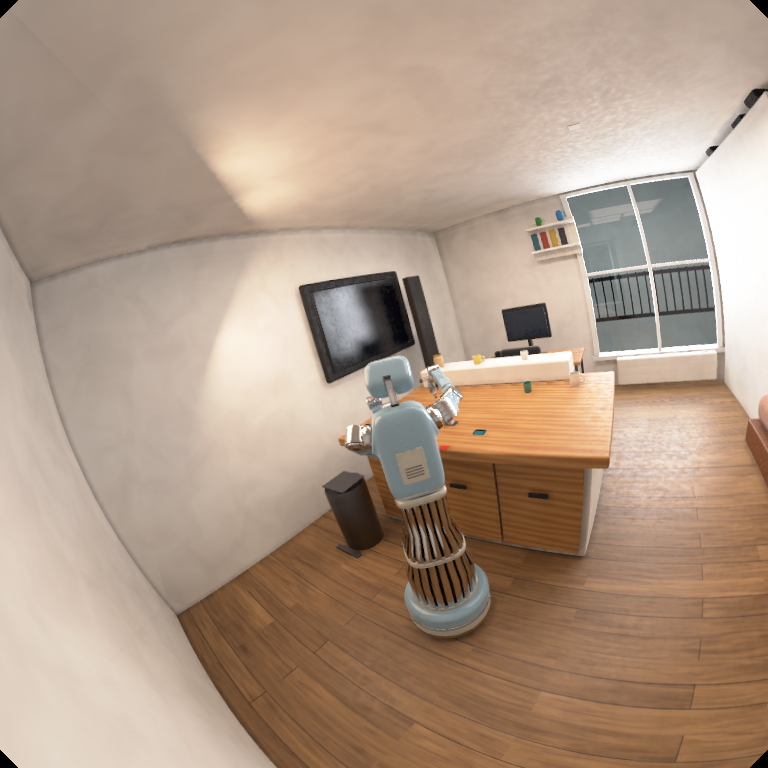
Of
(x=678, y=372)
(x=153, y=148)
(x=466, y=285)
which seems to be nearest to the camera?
(x=153, y=148)

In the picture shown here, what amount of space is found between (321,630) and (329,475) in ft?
5.208

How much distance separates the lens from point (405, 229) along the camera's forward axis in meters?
4.042

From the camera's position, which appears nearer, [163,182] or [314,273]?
[163,182]

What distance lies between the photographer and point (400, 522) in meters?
2.498

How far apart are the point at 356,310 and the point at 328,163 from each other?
170.4 centimetres

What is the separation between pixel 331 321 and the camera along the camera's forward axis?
299.2 centimetres

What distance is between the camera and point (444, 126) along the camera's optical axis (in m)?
1.450

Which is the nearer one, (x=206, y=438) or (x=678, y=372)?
(x=206, y=438)

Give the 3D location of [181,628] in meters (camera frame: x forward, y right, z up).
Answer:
(1.537, -1.505, -1.818)

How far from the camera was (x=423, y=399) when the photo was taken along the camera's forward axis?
2.752m

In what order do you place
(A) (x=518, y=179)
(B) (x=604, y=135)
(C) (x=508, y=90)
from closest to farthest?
(C) (x=508, y=90) → (B) (x=604, y=135) → (A) (x=518, y=179)

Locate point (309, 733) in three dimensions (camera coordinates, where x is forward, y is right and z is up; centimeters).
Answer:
(83.8, -36.0, -168.7)

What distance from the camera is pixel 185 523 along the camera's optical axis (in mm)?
1929

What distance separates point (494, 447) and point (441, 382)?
0.455 m

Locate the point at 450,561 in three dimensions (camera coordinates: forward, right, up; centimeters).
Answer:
(126.9, 30.0, -80.1)

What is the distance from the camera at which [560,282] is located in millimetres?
3717

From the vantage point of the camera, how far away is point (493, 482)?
69.10 inches

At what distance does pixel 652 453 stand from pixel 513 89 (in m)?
2.935

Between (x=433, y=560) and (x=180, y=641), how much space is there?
1737 millimetres

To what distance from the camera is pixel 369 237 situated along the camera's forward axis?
11.706 ft

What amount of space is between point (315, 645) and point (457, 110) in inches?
125.20

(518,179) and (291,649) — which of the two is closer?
(291,649)
